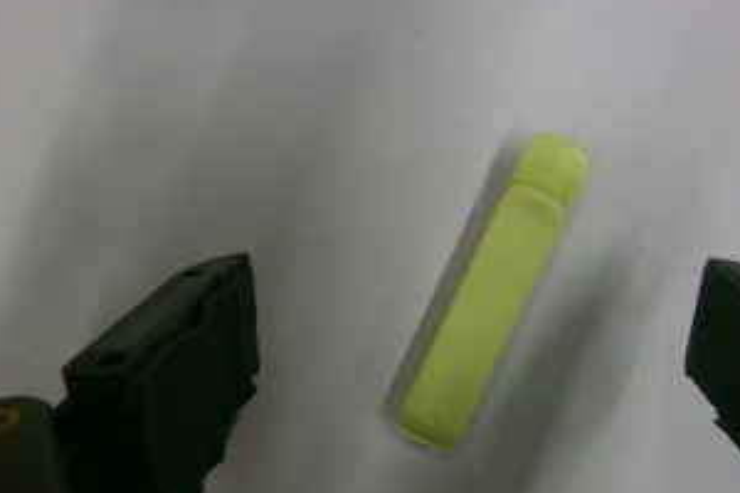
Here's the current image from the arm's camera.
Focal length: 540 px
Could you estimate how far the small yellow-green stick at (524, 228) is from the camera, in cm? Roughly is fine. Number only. 11
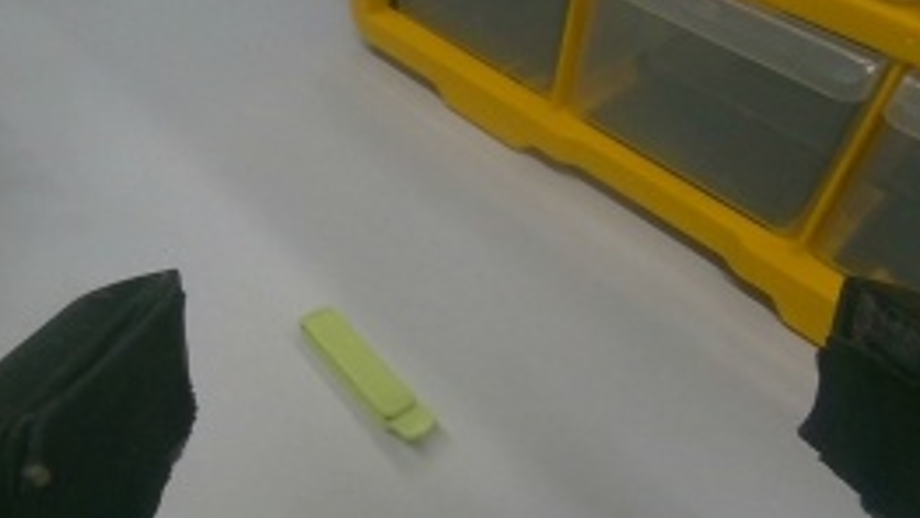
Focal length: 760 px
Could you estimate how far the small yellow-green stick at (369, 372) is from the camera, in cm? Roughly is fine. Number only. 26
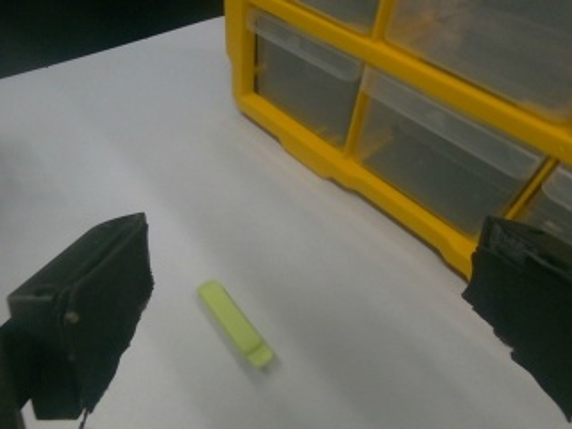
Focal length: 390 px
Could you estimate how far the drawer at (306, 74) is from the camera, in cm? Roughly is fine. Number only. 30
